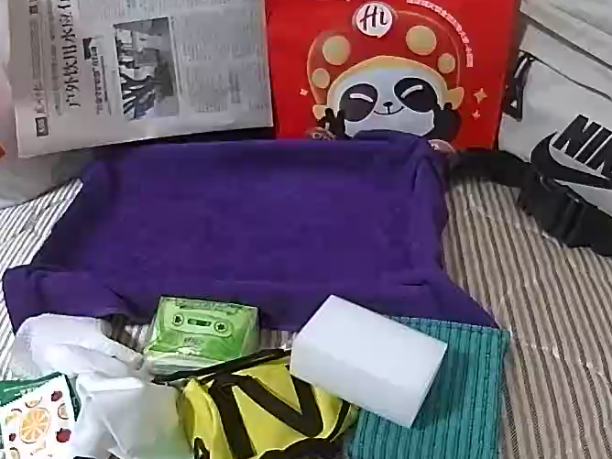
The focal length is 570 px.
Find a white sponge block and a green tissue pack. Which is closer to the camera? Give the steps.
White sponge block: pixel (356, 355), depth ≈ 32.0 cm
Green tissue pack: pixel (194, 333), depth ≈ 37.4 cm
Compare the depths: 32.0 < 37.4
Closer: white sponge block
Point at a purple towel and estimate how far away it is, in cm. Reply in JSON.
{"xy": [276, 226], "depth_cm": 49.5}
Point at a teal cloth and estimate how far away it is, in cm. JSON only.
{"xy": [453, 437], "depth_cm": 32.6}
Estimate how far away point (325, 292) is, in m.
0.39
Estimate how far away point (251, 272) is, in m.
0.45
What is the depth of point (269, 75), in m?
0.51
